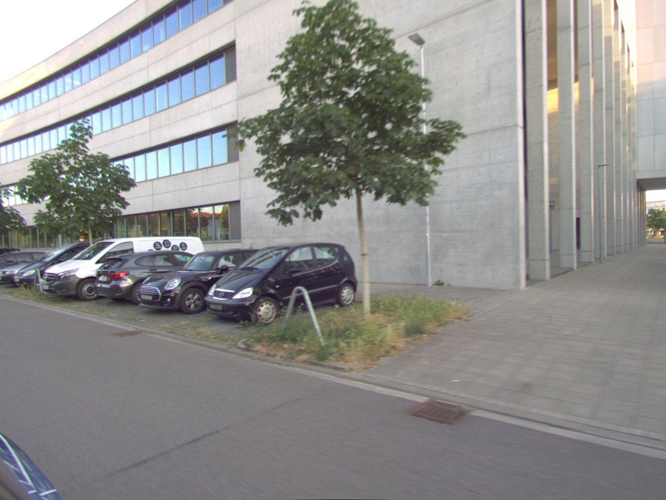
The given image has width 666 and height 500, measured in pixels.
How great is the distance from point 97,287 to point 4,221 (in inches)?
661

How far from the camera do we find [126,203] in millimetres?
16237

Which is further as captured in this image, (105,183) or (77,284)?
(105,183)

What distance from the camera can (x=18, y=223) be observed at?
25.2 meters

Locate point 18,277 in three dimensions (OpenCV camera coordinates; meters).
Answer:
(-12.64, 1.02, 15.91)

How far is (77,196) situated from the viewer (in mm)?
14960

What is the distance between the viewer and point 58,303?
40.7ft

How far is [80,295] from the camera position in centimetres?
1248

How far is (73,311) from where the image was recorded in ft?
36.1

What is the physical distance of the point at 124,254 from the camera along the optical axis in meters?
11.9

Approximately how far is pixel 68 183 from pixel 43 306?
16.8 feet

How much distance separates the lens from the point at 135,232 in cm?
2728

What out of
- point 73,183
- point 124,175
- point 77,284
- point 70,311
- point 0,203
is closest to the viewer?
point 70,311

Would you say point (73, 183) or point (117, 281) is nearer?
point (117, 281)

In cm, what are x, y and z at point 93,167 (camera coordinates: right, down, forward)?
(-922, -292, 1508)

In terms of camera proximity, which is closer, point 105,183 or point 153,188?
point 105,183

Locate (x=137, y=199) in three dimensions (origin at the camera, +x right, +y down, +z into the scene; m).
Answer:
(-12.03, -2.81, 23.84)

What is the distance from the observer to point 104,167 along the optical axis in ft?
55.2

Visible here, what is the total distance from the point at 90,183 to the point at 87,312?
663 cm

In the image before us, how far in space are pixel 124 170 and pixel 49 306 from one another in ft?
21.1

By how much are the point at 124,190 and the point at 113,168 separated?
85cm

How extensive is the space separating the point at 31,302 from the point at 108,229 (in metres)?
3.97

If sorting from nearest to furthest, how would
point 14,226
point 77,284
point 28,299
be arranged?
point 77,284, point 28,299, point 14,226
